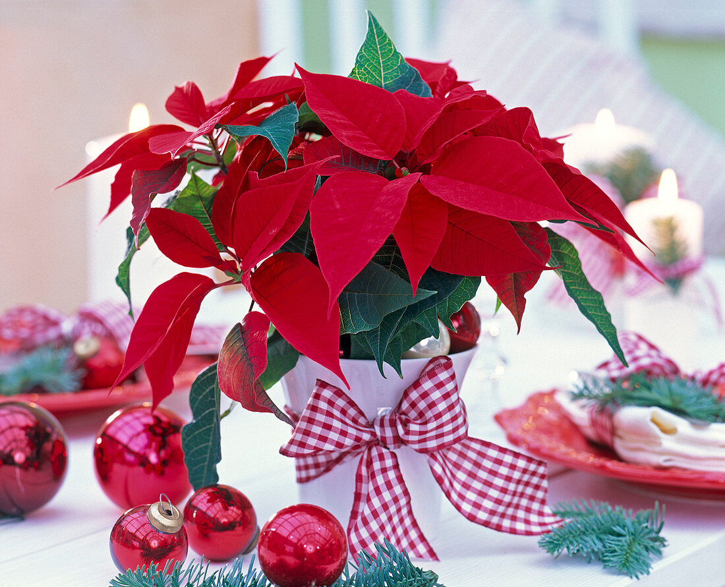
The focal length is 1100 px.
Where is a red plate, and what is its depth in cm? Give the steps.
Location: (113, 396)
Edges: (0, 400), (213, 362)
Apparent size = sqrt((213 - 0)^2 + (400 - 362)^2) = 216 px
True size ≈ 19.1 cm
Depth = focal length * true size / apparent size = 1100 * 19.1 / 216 = 97.3 cm
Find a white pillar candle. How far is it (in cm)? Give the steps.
Location: (149, 253)
Edges: (86, 147), (198, 321)
Apparent size = sqrt((198 - 86)^2 + (321 - 147)^2) = 207 px
True size ≈ 21.2 cm
Depth = focal length * true size / apparent size = 1100 * 21.2 / 207 = 112.7 cm
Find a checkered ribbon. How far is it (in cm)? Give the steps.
Location: (430, 435)
Edges: (295, 428), (558, 520)
Apparent size = sqrt((558 - 295)^2 + (520 - 428)^2) = 279 px
True size ≈ 17.7 cm
Depth = focal length * true size / apparent size = 1100 * 17.7 / 279 = 69.8 cm
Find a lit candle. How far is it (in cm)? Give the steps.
Location: (110, 225)
Edges: (103, 299), (136, 103)
Apparent size = sqrt((136 - 103)^2 + (299 - 103)^2) = 199 px
True size ≈ 20.3 cm
Depth = focal length * true size / apparent size = 1100 * 20.3 / 199 = 112.2 cm
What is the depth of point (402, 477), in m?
0.703
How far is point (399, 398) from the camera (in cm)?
70.8
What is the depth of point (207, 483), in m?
0.722
